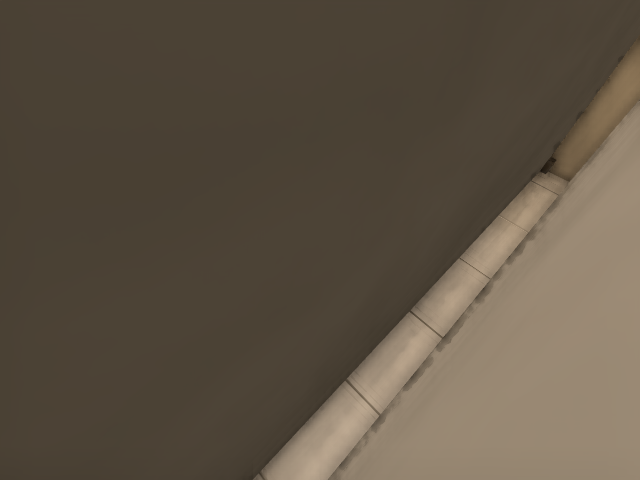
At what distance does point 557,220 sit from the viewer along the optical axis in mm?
341

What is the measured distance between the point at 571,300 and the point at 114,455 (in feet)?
0.965

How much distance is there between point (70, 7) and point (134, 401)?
0.705 feet

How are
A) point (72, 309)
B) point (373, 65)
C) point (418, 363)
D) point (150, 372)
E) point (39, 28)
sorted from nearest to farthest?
point (39, 28)
point (72, 309)
point (373, 65)
point (150, 372)
point (418, 363)

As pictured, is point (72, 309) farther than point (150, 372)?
No

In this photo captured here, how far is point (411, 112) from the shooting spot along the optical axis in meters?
0.248

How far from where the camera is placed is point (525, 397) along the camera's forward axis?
0.062 metres

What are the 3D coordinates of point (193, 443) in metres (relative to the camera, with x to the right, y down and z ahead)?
(-0.131, 0.211, 0.339)

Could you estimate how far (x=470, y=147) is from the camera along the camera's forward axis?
16.81 inches

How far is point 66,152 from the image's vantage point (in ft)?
0.327

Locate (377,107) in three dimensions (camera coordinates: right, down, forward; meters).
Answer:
(0.037, -0.085, 0.210)

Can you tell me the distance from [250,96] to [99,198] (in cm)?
6.9

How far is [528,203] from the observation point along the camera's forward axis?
144.2cm

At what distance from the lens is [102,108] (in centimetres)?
10.0

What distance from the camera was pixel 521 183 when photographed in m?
1.270

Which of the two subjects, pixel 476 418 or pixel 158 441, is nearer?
pixel 476 418

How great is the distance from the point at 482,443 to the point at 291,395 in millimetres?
536

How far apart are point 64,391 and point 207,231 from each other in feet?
0.341

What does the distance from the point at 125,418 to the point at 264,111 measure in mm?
214

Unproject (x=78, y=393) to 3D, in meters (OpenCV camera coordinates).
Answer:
(-0.124, 0.079, 0.168)

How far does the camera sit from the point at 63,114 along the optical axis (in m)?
0.094

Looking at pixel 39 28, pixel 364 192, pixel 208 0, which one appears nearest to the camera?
pixel 39 28

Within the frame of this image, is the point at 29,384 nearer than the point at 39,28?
No
